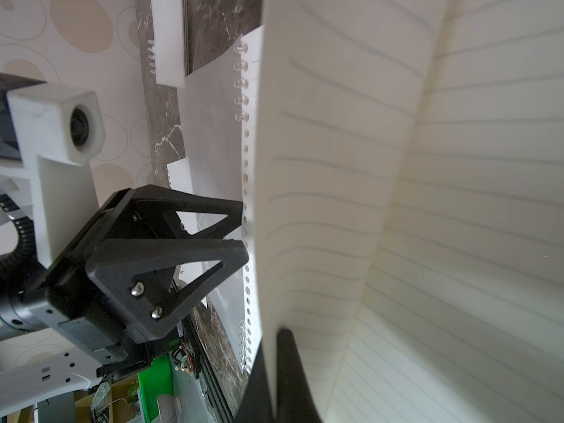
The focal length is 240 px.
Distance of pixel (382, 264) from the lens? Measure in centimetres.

9.9

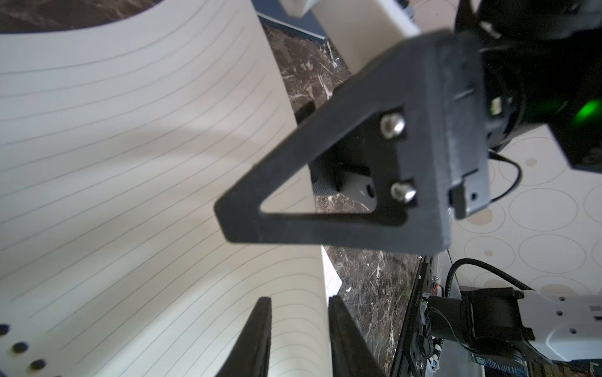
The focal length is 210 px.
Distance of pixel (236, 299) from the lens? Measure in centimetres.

15.3

